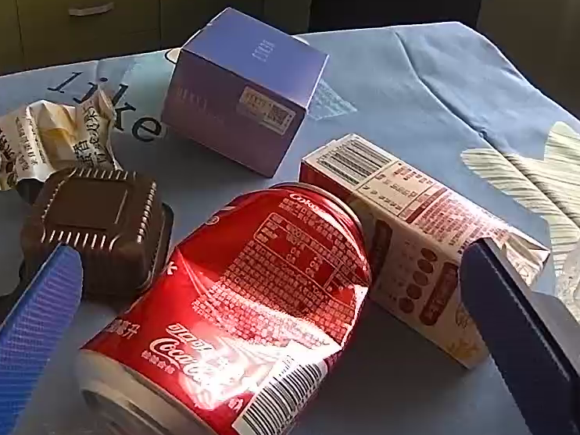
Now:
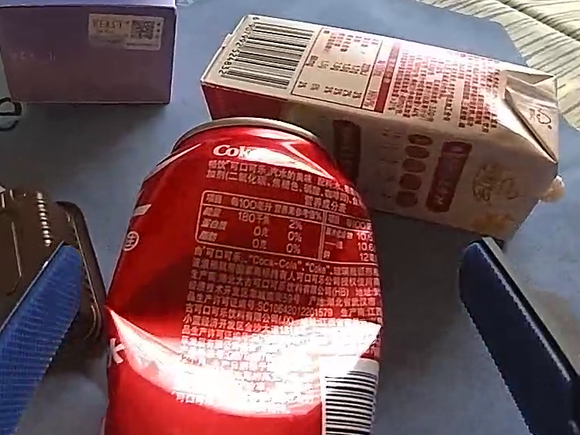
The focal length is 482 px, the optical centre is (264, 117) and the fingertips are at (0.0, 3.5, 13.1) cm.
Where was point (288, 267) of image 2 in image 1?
[301, 282]
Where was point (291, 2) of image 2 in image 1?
[391, 145]
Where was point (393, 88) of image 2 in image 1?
[425, 213]
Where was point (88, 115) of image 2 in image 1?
[209, 158]
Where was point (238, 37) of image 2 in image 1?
[339, 144]
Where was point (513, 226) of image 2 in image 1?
[477, 358]
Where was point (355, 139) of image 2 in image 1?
[386, 241]
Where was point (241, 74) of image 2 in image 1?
[330, 166]
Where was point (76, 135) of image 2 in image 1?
[194, 164]
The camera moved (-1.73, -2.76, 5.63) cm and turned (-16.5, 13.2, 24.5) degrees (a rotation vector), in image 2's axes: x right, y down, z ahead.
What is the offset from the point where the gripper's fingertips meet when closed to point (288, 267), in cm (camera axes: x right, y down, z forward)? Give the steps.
Match in image 1: (301, 282)
Lens distortion: small
Corrected for the turn = (301, 282) rotated by (16.5, -13.2, -24.5) degrees = (226, 135)
Disparity in y = 135 - 267 = -132 px
Pixels from centre = 135 - 117 = 18 px
Depth = (focal length * move down - pixels from centre * move ahead) / disparity = (482 * (-2.76) - 18 * 5.63) / (-132) = (-1330.32 - 101.34) / (-132) = -1431.66 / (-132) = 10.8 cm
Right of the camera ≈ 0.6 cm
Down from the camera ≈ 3.5 cm
Offset = (right, down, depth) - fingertips = (0.6, 3.5, 10.8) - (0.0, 3.5, 13.1) = (0.6, 0.0, -2.3) cm
Is that point where the fingertips would close? yes
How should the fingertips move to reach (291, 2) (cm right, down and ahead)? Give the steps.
Match in image 1: (391, 145)
Lens distortion: too large to triangulate
Depth by eye ≈ 26.2 cm
Right of the camera ≈ 1.5 cm
Down from the camera ≈ -6.4 cm
Offset = (right, down, depth) - fingertips = (1.5, -6.4, 26.2) - (0.0, 3.5, 13.1) = (1.5, -9.9, 13.1) cm
Is that point where the fingertips would close? no
